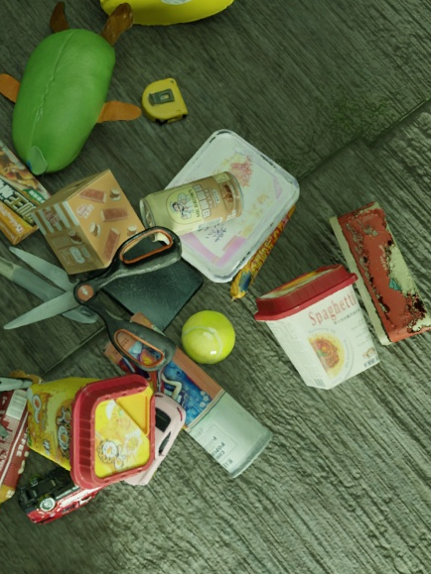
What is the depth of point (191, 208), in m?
1.071
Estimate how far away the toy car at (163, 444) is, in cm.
106.0
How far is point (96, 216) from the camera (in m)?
1.071
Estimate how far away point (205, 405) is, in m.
1.051
